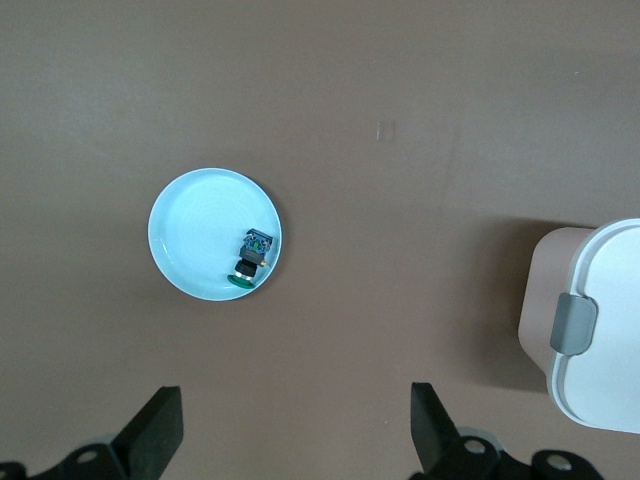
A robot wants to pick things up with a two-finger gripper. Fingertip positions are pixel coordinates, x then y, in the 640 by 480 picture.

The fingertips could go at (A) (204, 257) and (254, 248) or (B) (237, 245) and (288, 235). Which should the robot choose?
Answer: B

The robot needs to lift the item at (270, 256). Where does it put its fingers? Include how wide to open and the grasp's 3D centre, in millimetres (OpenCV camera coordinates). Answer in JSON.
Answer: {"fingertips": [[228, 261], [247, 299]], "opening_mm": 61, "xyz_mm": [-120, 51, 549]}

